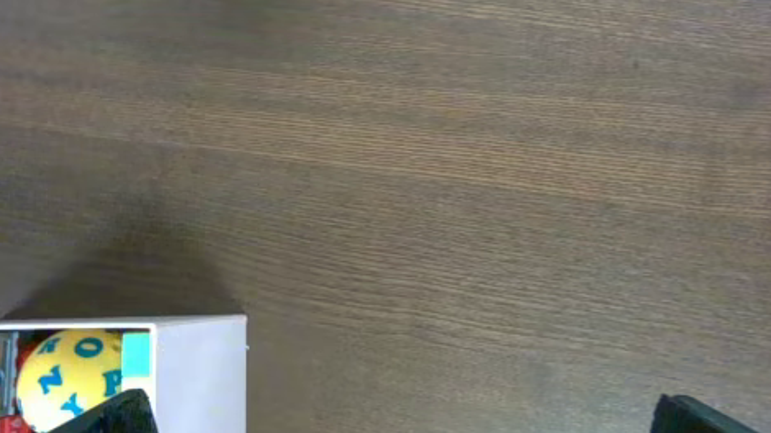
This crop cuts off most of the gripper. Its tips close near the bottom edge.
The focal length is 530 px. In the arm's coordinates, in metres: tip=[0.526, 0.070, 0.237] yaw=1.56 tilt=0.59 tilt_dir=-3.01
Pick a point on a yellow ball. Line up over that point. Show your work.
Yellow ball: pixel (71, 376)
Spot straight below the gripper: (448, 339)
Offset right in the picture ≈ -0.204 m
Offset up in the picture ≈ -0.020 m
Picture right, in the arm's axes = (cos(yaw), sin(yaw)) = (cos(1.56), sin(1.56)) = (0.011, 1.000)
Picture up, in the arm's axes = (-sin(yaw), cos(yaw)) = (-1.000, 0.011)
Move = offset right * picture right + offset up * picture up = -0.204 * (0.011, 1.000) + (-0.020) * (-1.000, 0.011) = (0.018, -0.204) m
New position = tip + move = (0.526, 0.070) + (0.018, -0.204) = (0.544, -0.134) m
Length of the move = sqrt(0.018^2 + (-0.204)^2) = 0.205 m
Already lined up (within 0.02 m)? 0.205 >= 0.02, so no
